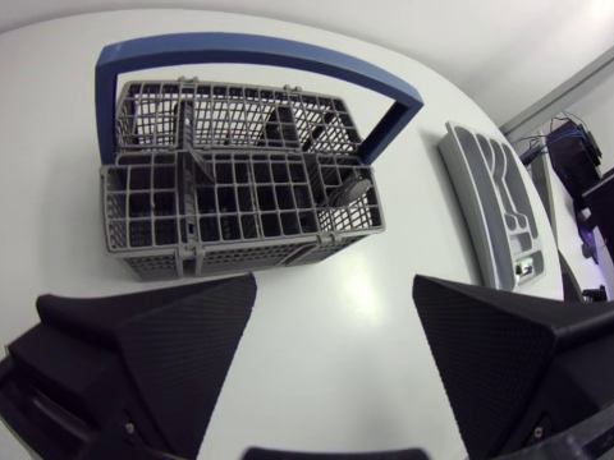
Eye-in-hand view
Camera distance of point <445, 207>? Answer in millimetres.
About 474 mm
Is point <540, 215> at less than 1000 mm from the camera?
Yes
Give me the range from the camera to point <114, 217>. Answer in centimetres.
About 15.7 cm
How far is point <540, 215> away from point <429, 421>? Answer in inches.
About 28.9 in
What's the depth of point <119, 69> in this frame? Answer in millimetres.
About 99 mm
